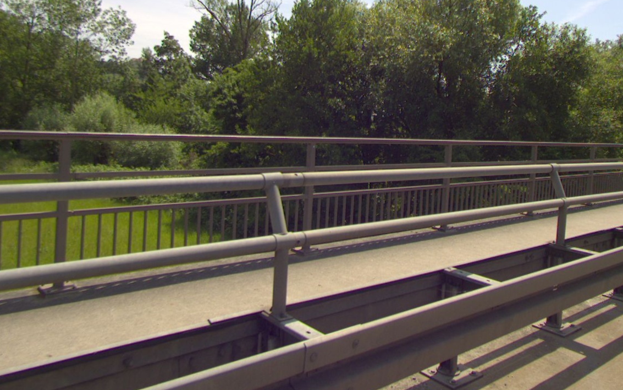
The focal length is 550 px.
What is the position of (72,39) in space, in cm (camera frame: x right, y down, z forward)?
(-2591, -1612, 5879)

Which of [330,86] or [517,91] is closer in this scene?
[517,91]

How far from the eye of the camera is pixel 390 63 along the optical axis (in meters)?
23.4

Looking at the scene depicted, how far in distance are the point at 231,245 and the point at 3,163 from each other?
35703 mm

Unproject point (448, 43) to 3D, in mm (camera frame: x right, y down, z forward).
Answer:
(5417, -5702, 20848)

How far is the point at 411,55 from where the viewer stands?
22.1 meters

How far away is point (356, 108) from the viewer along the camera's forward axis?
24987 millimetres

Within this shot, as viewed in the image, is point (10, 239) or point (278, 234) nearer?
point (10, 239)

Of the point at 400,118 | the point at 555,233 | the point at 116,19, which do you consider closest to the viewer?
the point at 555,233

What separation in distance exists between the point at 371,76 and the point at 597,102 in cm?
1066

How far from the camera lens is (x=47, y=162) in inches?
2025

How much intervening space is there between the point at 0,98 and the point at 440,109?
6391cm

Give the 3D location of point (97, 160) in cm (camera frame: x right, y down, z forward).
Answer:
(-1897, -302, 4907)

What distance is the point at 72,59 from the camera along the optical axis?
57304 millimetres

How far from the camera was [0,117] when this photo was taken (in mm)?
64695

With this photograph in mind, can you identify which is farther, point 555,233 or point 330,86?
point 330,86

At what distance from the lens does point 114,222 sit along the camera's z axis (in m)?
28.6

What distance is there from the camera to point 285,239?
26607 mm

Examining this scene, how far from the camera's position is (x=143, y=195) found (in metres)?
36.3

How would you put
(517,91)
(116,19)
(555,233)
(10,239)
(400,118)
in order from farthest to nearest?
(116,19) → (400,118) → (10,239) → (517,91) → (555,233)

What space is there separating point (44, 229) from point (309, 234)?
1185 cm

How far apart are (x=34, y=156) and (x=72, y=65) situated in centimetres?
1085

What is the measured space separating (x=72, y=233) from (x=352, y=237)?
12.9 metres
